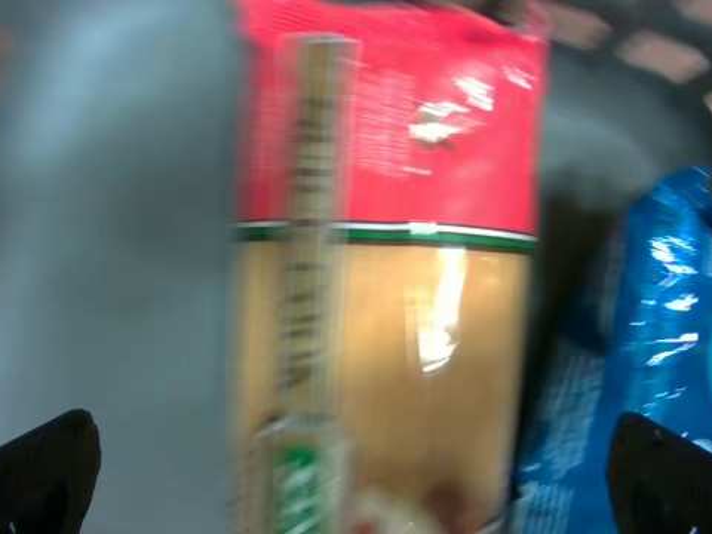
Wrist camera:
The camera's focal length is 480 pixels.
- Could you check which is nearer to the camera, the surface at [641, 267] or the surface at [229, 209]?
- the surface at [641, 267]
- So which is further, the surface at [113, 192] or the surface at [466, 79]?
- the surface at [113, 192]
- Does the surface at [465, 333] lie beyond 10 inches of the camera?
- no
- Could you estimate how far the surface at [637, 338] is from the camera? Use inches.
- approx. 5 inches
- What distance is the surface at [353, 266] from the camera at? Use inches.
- approx. 5 inches
